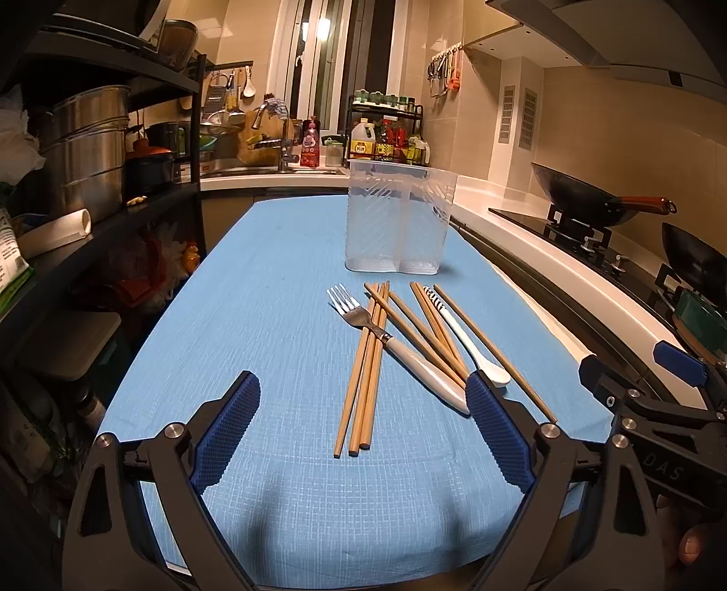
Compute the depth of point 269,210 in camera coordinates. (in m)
Roughly 0.659 meters from the viewpoint.

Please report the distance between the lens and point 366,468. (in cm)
15.1 centimeters, roughly.

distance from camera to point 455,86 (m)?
0.928 meters or so.

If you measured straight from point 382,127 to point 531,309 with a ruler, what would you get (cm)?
Around 129.5 centimeters, point to point.

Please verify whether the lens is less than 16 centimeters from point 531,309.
No

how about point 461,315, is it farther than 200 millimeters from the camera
Yes

